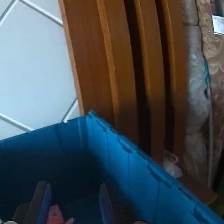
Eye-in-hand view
Q1. Can you tell how far pixel [211, 219] is from the camera?
A1. Around 20.4 cm

Q2. If you measured straight from pixel [216, 66] to pixel [114, 68] with a ruler, what would you get?
A2. Around 57.8 cm

Q3. How far are pixel [211, 219] and pixel [220, 179] from each other?
A3. Around 115.2 cm

Q4. What's the depth to pixel [22, 191]?
A4. Around 54.6 cm

